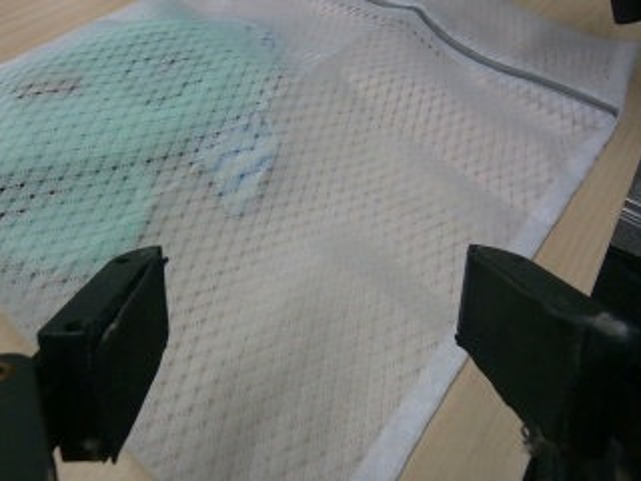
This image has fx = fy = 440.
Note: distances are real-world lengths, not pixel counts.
### How far from the spot at column 629, row 271 is the spot at column 519, row 289?
386 mm

### Tell me how far it is between the spot at column 359, row 135 and the spot at column 71, row 161.
148 mm

### Is it the spot at column 105, row 393 or the spot at column 381, row 79 that's closer to the camera?
The spot at column 105, row 393

### Tell me the distance from the camera to the spot at column 71, row 161.
188 mm

### What's the depth of the spot at column 469, row 333 in this frame?
95 mm

### Depth-wise, which is further back, the spot at column 629, row 271 or the spot at column 519, row 289?
The spot at column 629, row 271

